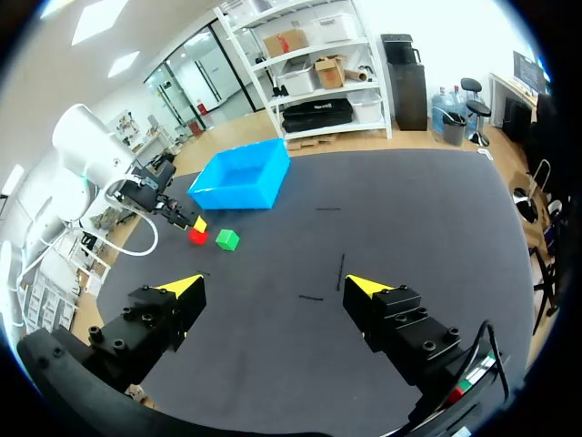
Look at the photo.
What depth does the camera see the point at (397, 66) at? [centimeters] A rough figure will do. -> 105 cm
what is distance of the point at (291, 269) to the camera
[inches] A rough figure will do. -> 12 in
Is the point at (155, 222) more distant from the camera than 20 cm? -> yes
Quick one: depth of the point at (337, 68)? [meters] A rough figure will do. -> 1.16 m
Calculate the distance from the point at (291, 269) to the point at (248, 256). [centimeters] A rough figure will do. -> 9 cm
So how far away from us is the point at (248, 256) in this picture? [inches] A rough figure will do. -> 14 in
